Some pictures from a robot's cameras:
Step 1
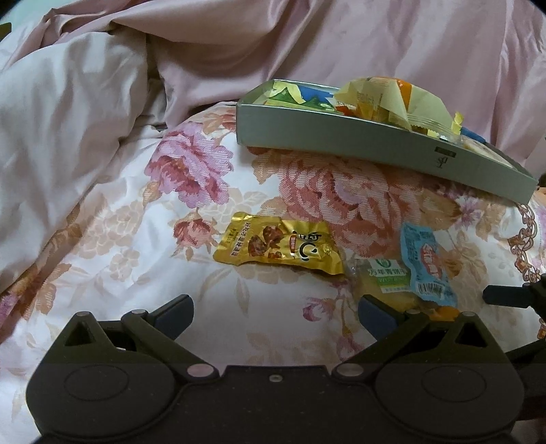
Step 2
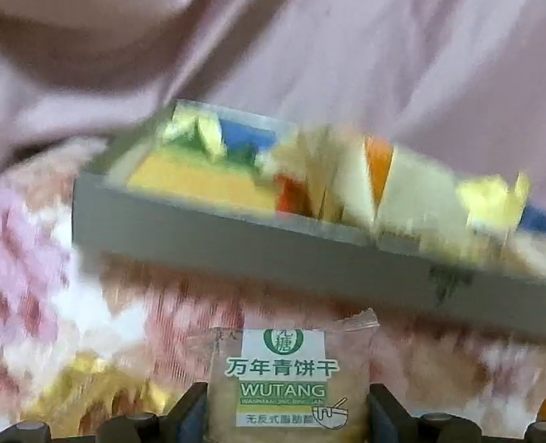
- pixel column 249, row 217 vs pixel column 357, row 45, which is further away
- The farther one is pixel column 357, row 45.
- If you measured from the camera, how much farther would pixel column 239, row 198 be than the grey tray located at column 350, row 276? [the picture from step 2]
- 11 cm.
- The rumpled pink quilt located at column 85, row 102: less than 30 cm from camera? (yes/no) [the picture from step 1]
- Yes
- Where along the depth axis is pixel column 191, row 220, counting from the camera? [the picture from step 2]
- Its depth is about 22 cm.
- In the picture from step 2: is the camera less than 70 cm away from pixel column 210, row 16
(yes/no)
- Yes
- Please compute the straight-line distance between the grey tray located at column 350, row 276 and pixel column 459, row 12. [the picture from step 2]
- Best guess: 41 cm.
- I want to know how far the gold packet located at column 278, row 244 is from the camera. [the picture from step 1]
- Somewhere near 21 cm.
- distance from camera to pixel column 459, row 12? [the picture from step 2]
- Maybe 50 cm.
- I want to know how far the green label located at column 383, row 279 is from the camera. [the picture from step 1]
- It's roughly 17 cm from the lens.
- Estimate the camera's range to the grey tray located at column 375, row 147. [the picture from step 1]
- Its depth is about 19 cm.
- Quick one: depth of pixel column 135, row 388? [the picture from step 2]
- Estimated at 24 cm.
